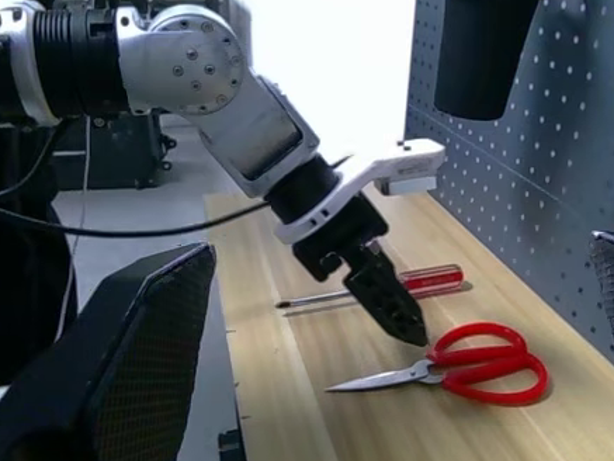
the screwdriver at (x=436, y=281) depth from viewpoint (centimeters):
54.2
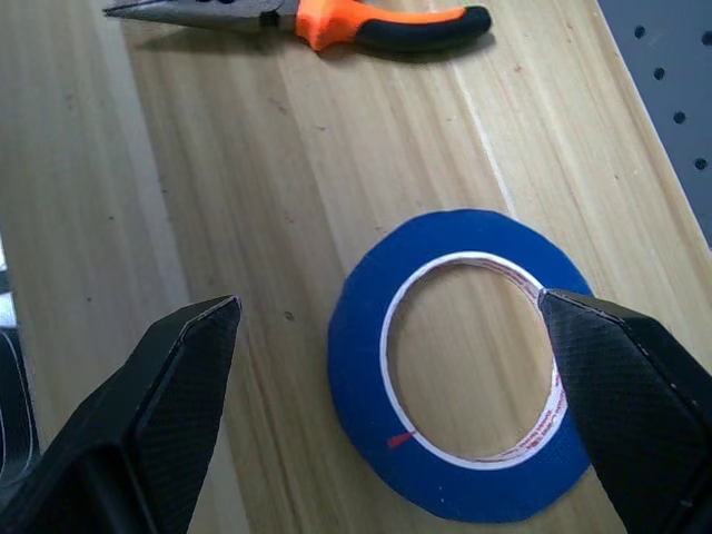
the spot at pixel (x=343, y=161) depth from viewpoint (centimeters):
18.8
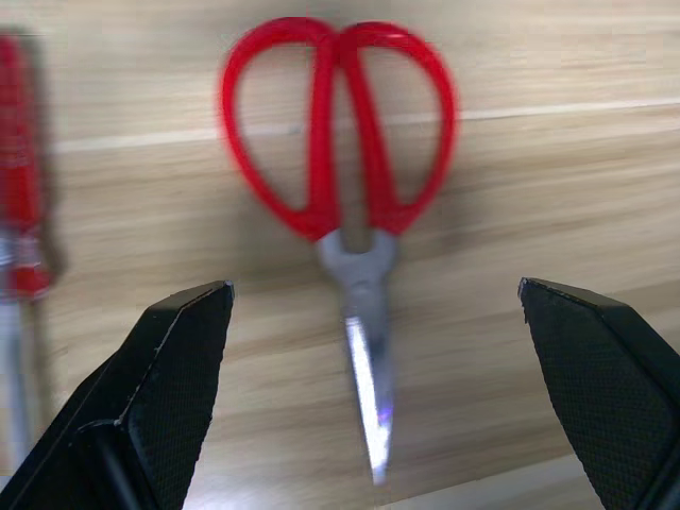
the red-handled scissors at (x=340, y=181) depth from viewpoint (centimeters):
15.7
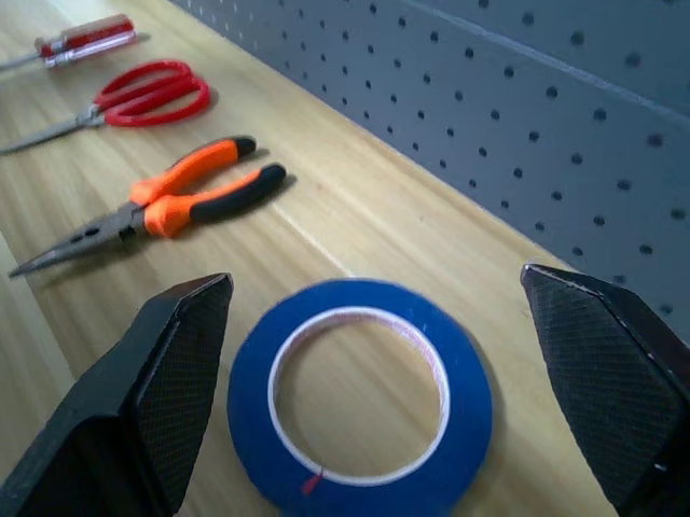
the spot at pixel (x=218, y=476) depth from viewpoint (centimeters):
17.9
